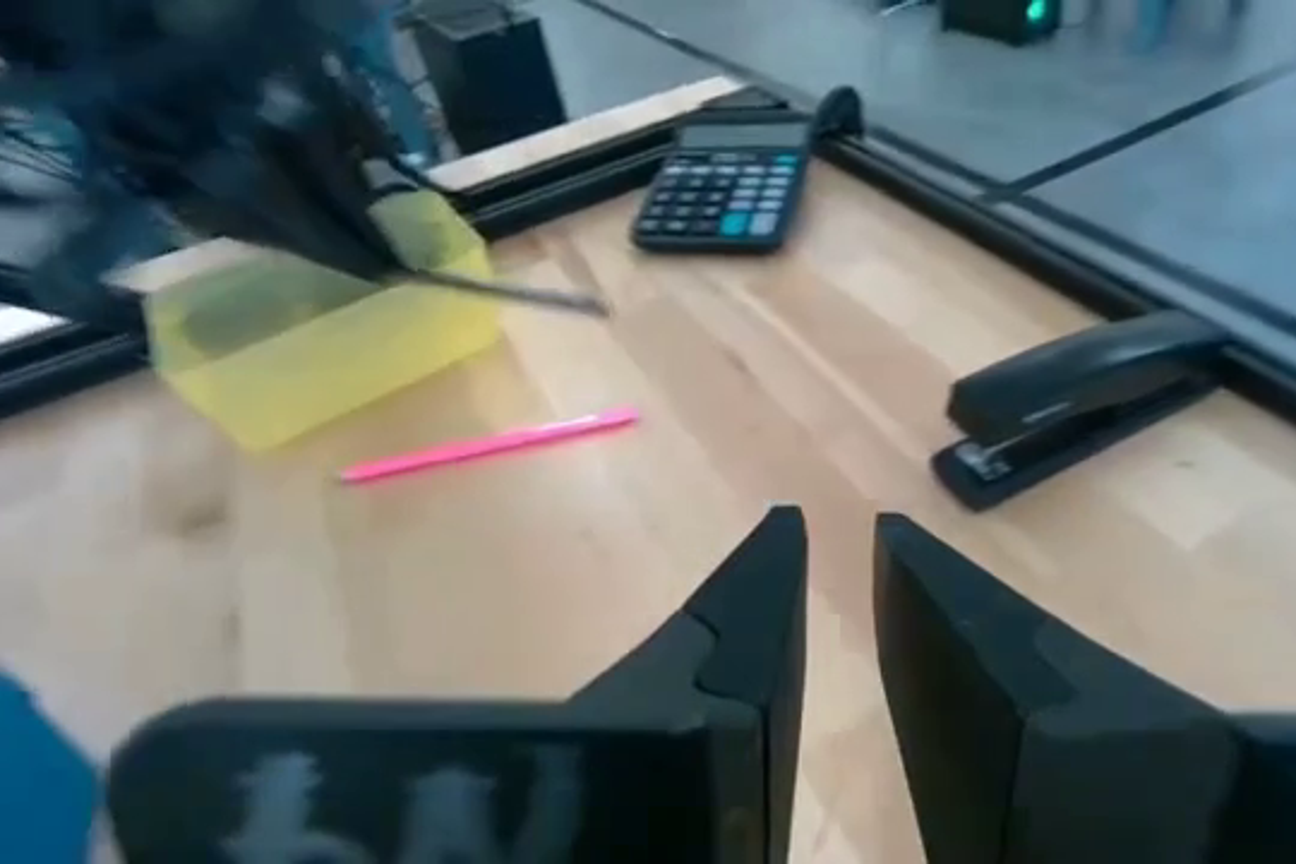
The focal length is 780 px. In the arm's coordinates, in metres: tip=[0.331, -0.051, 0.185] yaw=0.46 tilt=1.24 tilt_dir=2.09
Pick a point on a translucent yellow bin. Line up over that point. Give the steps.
Translucent yellow bin: at (286, 339)
Spot straight below the gripper: below the image
Offset right in the image ≈ -0.304 m
Offset up in the image ≈ 0.292 m
Image right, in the arm's axes = (cos(yaw), sin(yaw)) = (cos(0.46), sin(0.46)) = (0.896, 0.444)
Image up, in the arm's axes = (-sin(yaw), cos(yaw)) = (-0.444, 0.896)
Move = offset right · image right + offset up · image up = -0.304 · (0.896, 0.444) + 0.292 · (-0.444, 0.896) = (-0.402, 0.127) m
Goal = tip + move = (0.331, -0.051) + (-0.402, 0.127) = (-0.071, 0.076) m
Distance to move = √((-0.402)² + 0.127²) = 0.422 m
Lined up already (within 0.02 m)? 0.422 ≥ 0.02, so no
